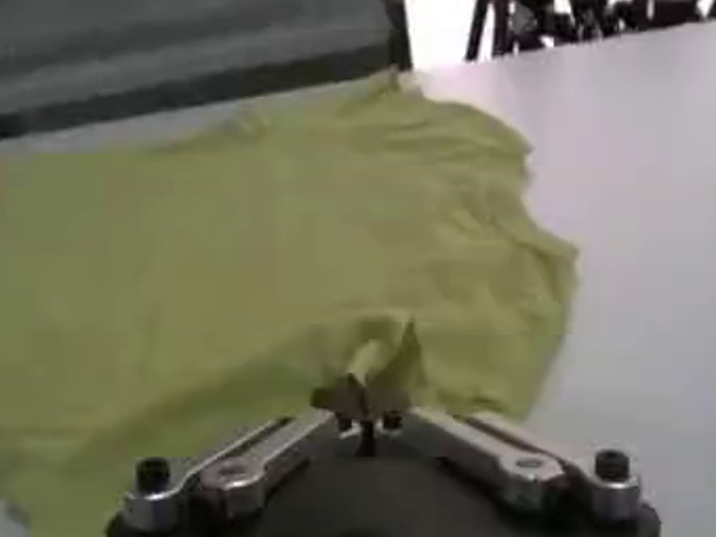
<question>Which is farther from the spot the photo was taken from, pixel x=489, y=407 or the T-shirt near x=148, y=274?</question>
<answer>The T-shirt near x=148, y=274</answer>
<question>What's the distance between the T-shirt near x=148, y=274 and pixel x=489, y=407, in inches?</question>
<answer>9.0 inches</answer>
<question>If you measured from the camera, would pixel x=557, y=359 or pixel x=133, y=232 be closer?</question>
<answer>Pixel x=557, y=359</answer>
